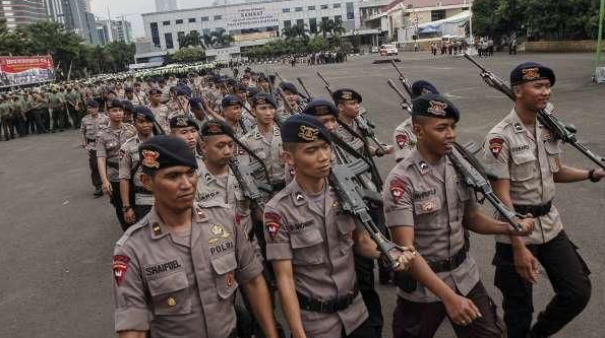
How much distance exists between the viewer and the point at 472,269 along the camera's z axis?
10.1 ft

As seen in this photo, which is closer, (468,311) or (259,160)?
(468,311)

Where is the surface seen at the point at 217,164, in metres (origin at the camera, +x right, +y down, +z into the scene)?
(-0.65, -0.03, 4.07)

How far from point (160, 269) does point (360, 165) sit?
143cm

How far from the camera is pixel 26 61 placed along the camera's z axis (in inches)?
1265

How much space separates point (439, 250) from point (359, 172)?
2.05 feet

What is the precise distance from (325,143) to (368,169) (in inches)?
31.8

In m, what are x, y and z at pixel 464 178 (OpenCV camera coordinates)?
(0.91, 0.05, 3.04)

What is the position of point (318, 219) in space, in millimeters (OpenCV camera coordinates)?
(84, 262, 2763)

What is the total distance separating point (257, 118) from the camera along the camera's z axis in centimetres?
554

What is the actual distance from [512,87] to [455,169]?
989 mm

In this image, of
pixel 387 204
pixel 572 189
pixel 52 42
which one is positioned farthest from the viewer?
pixel 52 42

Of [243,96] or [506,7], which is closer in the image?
[243,96]

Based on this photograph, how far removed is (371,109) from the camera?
682 inches

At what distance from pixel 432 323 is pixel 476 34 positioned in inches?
1724

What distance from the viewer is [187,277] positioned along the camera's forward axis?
2.31m

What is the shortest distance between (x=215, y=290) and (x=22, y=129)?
21.8m

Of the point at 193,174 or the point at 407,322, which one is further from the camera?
the point at 407,322

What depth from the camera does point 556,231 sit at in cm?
351

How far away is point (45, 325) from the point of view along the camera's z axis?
508 centimetres

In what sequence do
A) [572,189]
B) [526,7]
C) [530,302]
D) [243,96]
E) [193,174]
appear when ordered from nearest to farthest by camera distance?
[193,174] < [530,302] < [572,189] < [243,96] < [526,7]

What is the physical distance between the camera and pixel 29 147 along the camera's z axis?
58.4 feet

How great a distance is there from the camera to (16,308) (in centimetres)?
554
